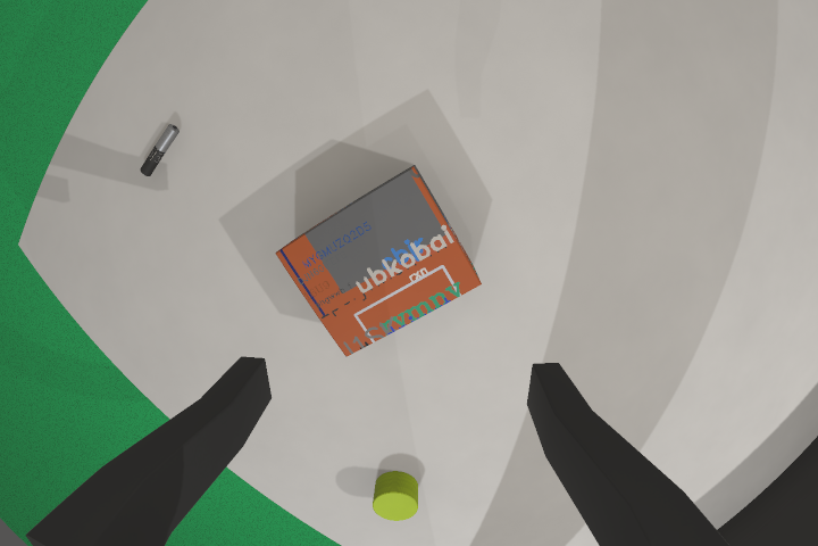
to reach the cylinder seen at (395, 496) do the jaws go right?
no
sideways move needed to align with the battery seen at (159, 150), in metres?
0.190 metres left.
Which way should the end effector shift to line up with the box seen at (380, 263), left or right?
That's left.
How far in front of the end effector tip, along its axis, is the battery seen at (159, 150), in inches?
6.0 inches along the approach axis.
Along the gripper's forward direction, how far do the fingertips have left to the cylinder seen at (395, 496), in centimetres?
Estimated 13.5 centimetres.
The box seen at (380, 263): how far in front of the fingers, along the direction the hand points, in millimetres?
Close to 120 millimetres.
